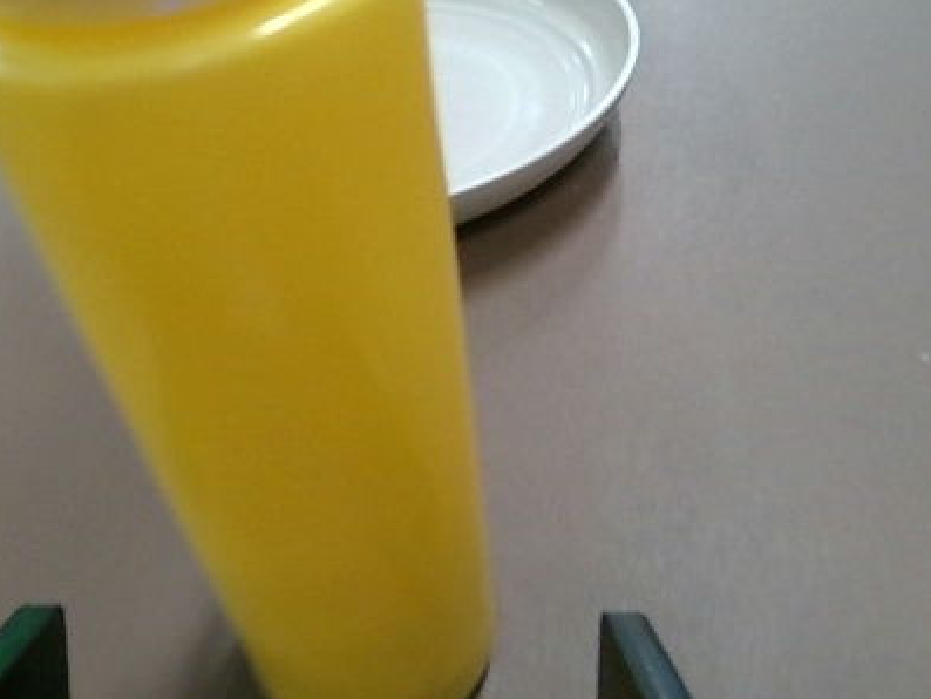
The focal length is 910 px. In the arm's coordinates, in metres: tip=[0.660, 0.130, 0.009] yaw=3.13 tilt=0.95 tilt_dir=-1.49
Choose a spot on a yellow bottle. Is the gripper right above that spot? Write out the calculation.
Yellow bottle: at (179, 38)
Going straight down, the gripper lands at: (342, 631)
Offset right in the image ≈ 0.008 m (measured in the arm's xy plane; from this camera angle, the point appears left of the landing spot)
Offset up in the image ≈ -0.012 m (measured in the arm's xy plane; from this camera angle, the point appears above the landing spot)
Image right, in the arm's axes = (cos(yaw), sin(yaw)) = (cos(3.13), sin(3.13)) = (-1.000, 0.012)
Image up, in the arm's axes = (-sin(yaw), cos(yaw)) = (-0.012, -1.000)
Move = offset right × image right + offset up × image up = 0.008 × (-1.000, 0.012) + (-0.012) × (-0.012, -1.000) = (-0.008, 0.012) m
Target = tip + move = (0.660, 0.130) + (-0.008, 0.012) = (0.652, 0.142) m
Length of the move = √((-0.008)² + 0.012²) = 0.014 m
Lined up (within 0.02 m)? 0.014 < 0.02, so yes
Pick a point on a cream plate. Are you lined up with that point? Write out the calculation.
Cream plate: at (533, 38)
Going straight down, the gripper lands at: (342, 631)
Offset right in the image ≈ 0.061 m
Offset up in the image ≈ 0.231 m
Image right, in the arm's axes = (cos(yaw), sin(yaw)) = (cos(3.13), sin(3.13)) = (-1.000, 0.012)
Image up, in the arm's axes = (-sin(yaw), cos(yaw)) = (-0.012, -1.000)
Move = offset right × image right + offset up × image up = 0.061 × (-1.000, 0.012) + 0.231 × (-0.012, -1.000) = (-0.064, -0.230) m
Target = tip + move = (0.660, 0.130) + (-0.064, -0.230) = (0.596, -0.100) m
Length of the move = √((-0.064)² + (-0.230)²) = 0.239 m
Lined up (within 0.02 m)? 0.239 ≥ 0.02, so no
